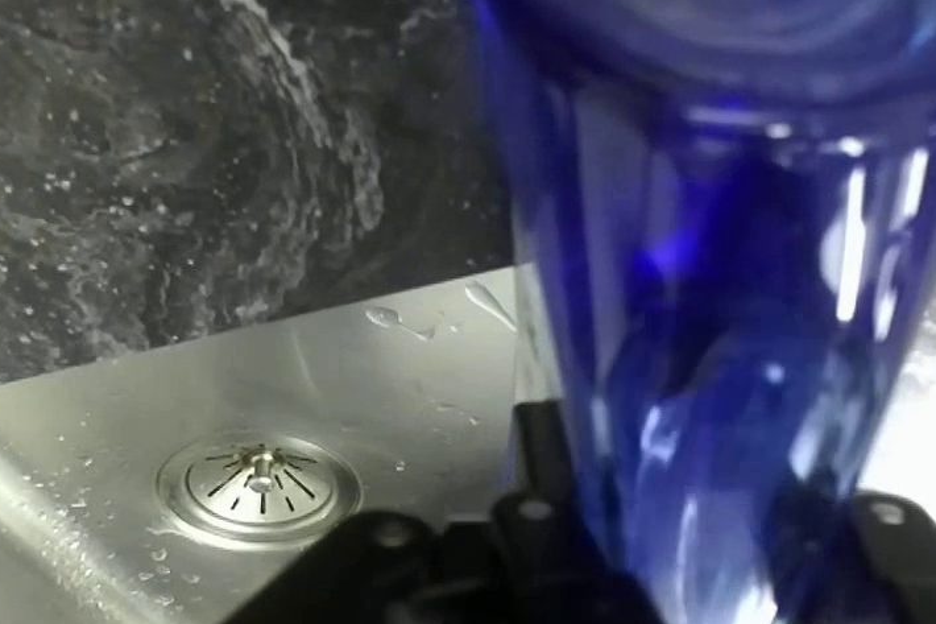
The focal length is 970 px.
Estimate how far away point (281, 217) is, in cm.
22.3
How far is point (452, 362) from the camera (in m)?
0.468
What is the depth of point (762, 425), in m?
0.140
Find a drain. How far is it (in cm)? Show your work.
Pixel: (255, 488)
Edge pixels: (158, 490), (357, 490)
Apparent size = 357 - 158 = 199 px
Actual size ~ 11.1 cm
Distance from the camera = focal length * actual size / apparent size = 970 * 11.1 / 199 = 54.1 cm
